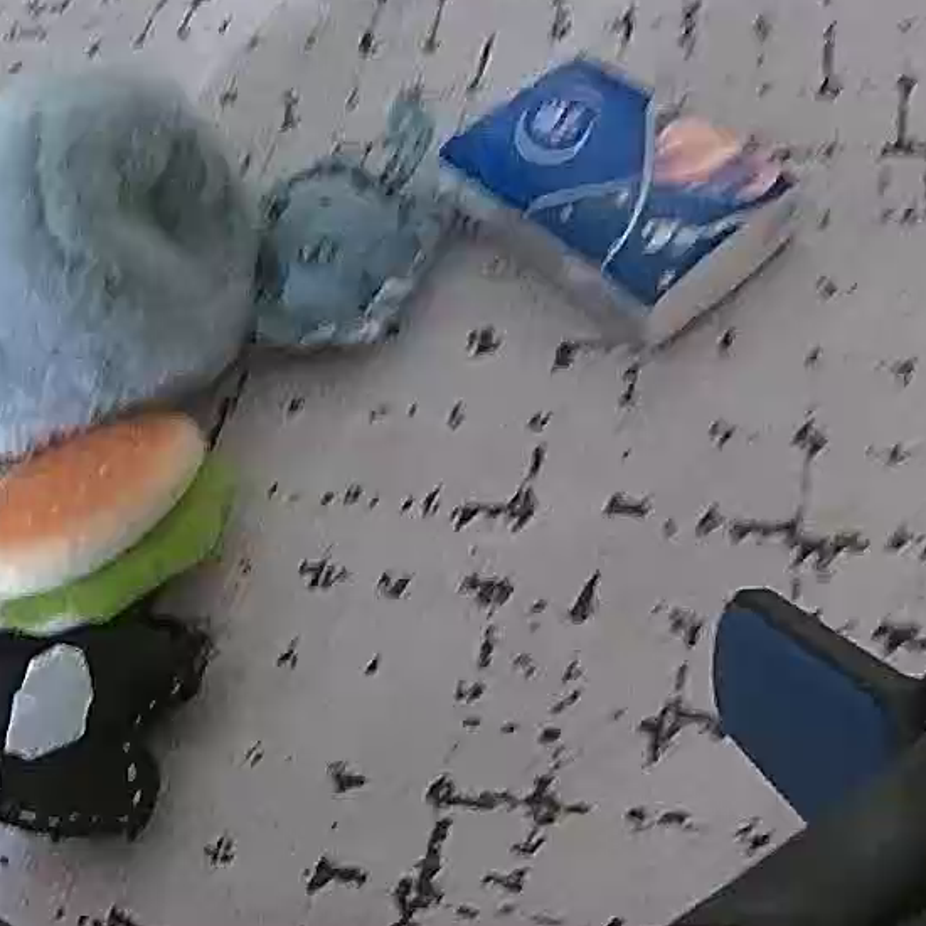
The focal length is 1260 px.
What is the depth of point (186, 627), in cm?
25.6
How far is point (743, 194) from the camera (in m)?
0.275
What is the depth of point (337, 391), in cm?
30.2
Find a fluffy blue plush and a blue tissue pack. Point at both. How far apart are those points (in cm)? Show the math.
Fluffy blue plush: at (95, 223), depth ~ 27.3 cm
Blue tissue pack: at (645, 207), depth ~ 27.6 cm
Difference across the image ~ 12.2 cm
Depth difference = 27.6 - 27.3 = 0.3 cm
Total distance = sqrt(difference across the image**2 + depth difference**2) = sqrt(12.2**2 + 0.3**2) = 12.2 cm
